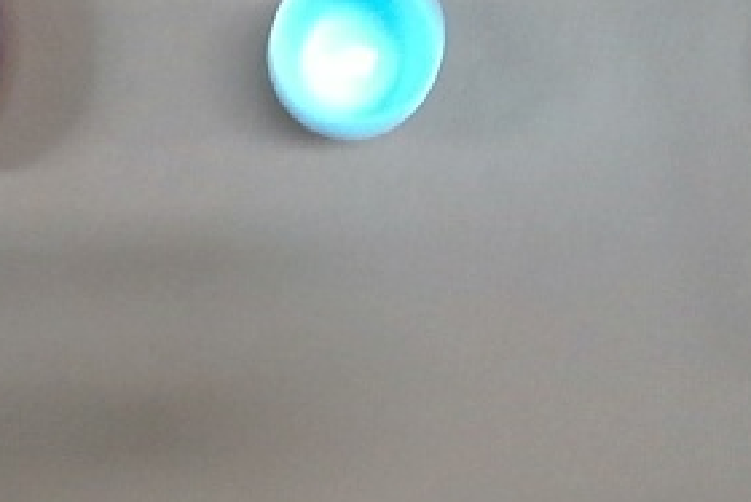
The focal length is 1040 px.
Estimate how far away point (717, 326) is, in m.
0.555
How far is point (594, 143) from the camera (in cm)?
54.6
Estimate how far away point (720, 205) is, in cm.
54.8
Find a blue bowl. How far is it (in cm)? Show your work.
Location: (358, 33)
Opposite edges: (269, 45), (443, 45)
Size in the image = 443 - 269 = 174 px
Real size ~ 8.4 cm
Depth = focal length * real size / size in the image = 1040 * 8.4 / 174 = 50.2 cm
